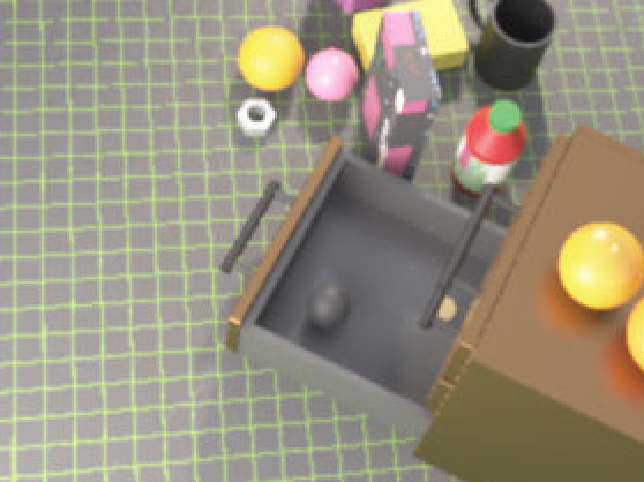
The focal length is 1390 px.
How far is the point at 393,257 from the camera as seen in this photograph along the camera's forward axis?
137.0 centimetres

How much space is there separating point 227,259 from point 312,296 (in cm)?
8.6

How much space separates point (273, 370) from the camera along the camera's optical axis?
51.90 inches

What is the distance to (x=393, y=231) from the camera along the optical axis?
1.380m

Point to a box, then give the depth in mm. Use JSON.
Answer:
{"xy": [400, 93], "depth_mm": 1251}

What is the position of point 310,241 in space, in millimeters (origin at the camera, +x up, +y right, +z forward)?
(0, -11, 1368)

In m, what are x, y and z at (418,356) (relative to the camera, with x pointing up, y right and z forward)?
(-0.110, 0.092, 1.333)

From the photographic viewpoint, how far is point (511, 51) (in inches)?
54.88

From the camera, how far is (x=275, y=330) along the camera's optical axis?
1330mm

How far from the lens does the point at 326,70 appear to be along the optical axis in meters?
1.399

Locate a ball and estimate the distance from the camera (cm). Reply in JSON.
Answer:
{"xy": [328, 305], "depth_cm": 130.0}

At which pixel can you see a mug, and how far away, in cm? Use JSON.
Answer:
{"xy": [518, 24], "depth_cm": 146.4}

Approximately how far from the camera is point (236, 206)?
4.549ft

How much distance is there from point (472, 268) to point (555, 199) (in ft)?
0.928

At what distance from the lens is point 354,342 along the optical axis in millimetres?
1332
